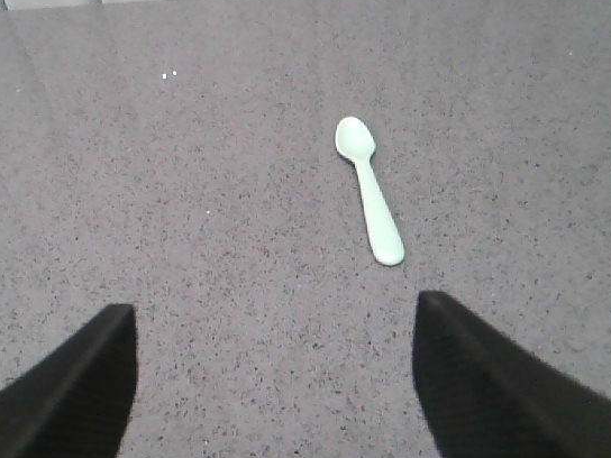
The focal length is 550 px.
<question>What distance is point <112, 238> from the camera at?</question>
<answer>The camera is separated from point <112, 238> by 41.5 centimeters.</answer>
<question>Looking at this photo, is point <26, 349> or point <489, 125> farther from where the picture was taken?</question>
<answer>From the camera's viewpoint, the farther of point <26, 349> and point <489, 125> is point <489, 125>.</answer>
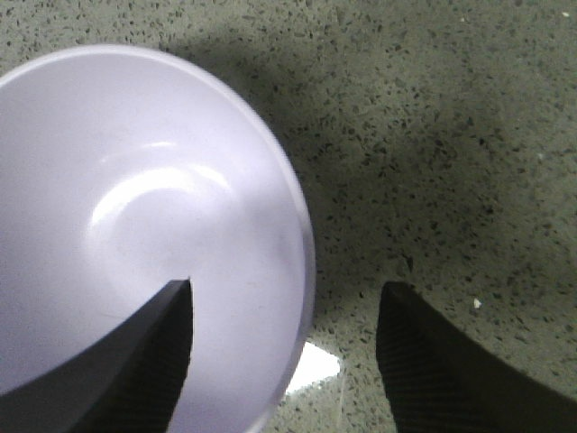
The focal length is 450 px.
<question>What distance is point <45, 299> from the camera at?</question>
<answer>The camera is separated from point <45, 299> by 17.3 centimeters.</answer>
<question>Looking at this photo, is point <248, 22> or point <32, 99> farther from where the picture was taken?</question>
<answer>From the camera's viewpoint, the farther of point <248, 22> and point <32, 99> is point <248, 22>.</answer>
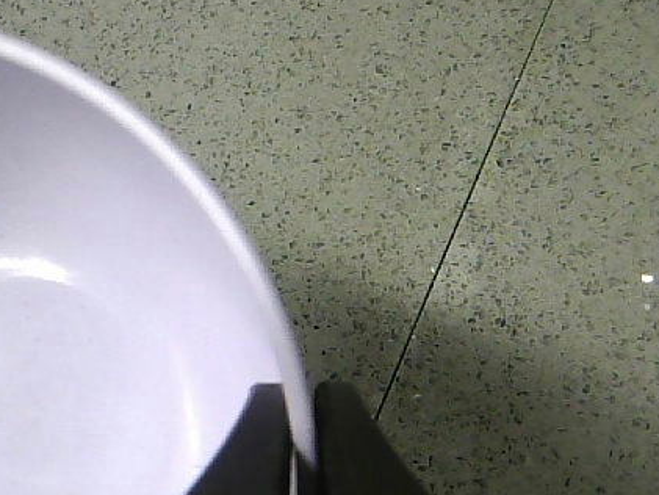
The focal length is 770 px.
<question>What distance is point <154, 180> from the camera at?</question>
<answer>The camera is separated from point <154, 180> by 13.5 centimeters.</answer>
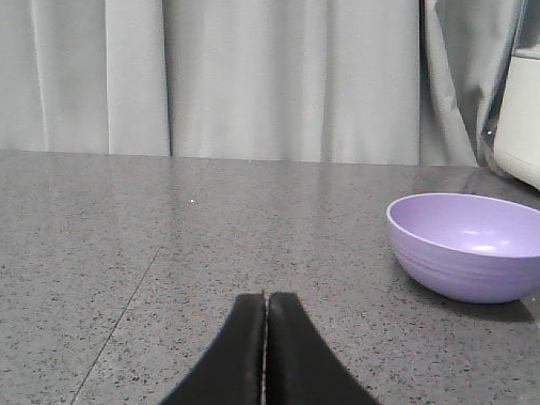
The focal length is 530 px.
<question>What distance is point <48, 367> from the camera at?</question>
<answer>The camera is separated from point <48, 367> by 32.5 centimeters.</answer>
